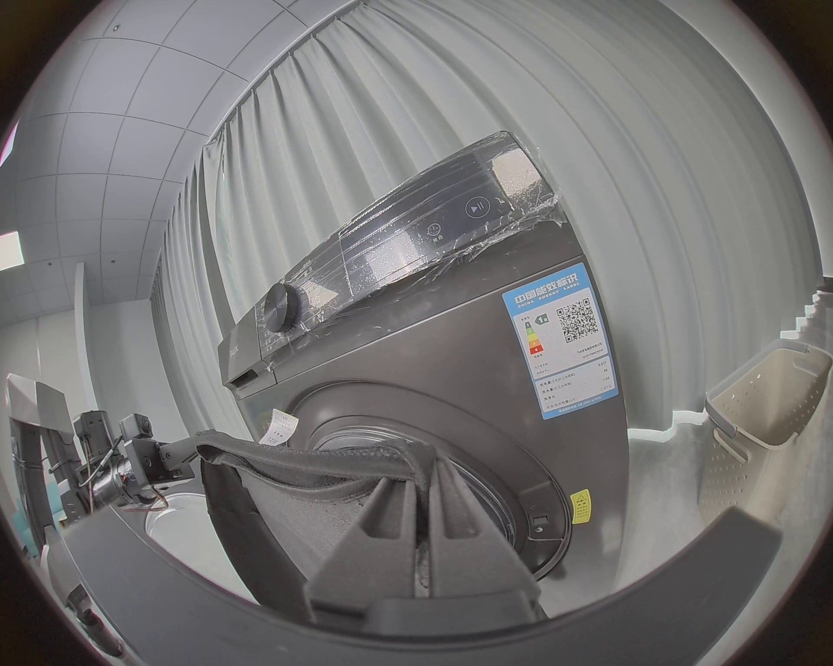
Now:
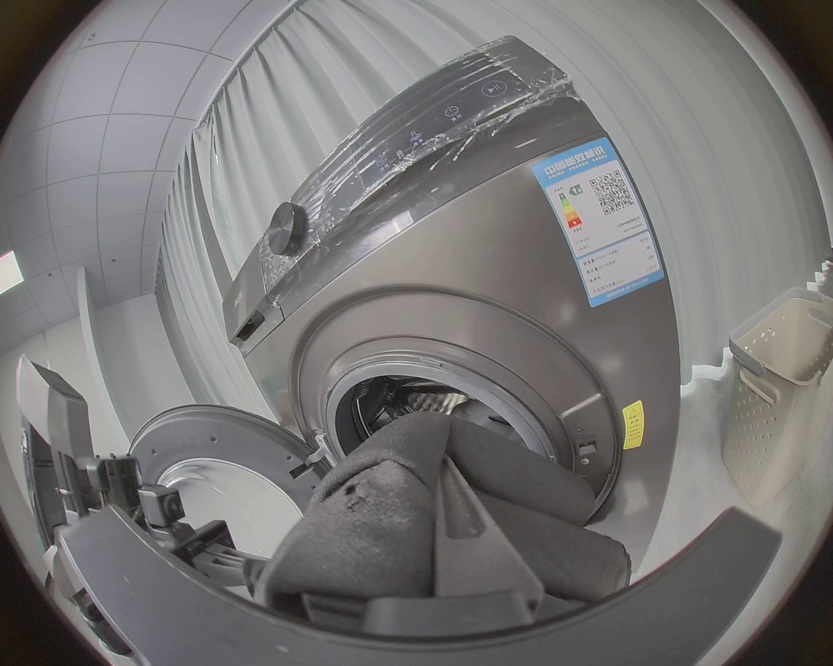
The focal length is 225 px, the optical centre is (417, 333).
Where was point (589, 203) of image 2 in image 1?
[553, 331]
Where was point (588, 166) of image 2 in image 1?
[557, 295]
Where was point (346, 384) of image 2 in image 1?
[331, 447]
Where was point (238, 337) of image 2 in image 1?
[232, 384]
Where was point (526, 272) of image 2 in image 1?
[488, 387]
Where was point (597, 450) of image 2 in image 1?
[550, 522]
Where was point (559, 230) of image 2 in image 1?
[521, 356]
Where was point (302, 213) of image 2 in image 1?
[295, 296]
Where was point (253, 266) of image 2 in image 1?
[250, 325]
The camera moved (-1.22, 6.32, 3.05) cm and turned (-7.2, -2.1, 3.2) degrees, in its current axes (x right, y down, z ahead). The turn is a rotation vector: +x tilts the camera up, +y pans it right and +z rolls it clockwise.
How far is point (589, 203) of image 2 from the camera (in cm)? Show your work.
Match in image 1: (553, 331)
Lens distortion: too large to triangulate
Depth ≈ 11.8 cm
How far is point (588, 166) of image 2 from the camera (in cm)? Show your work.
Match in image 1: (557, 295)
Lens distortion: too large to triangulate
Depth ≈ 10.9 cm
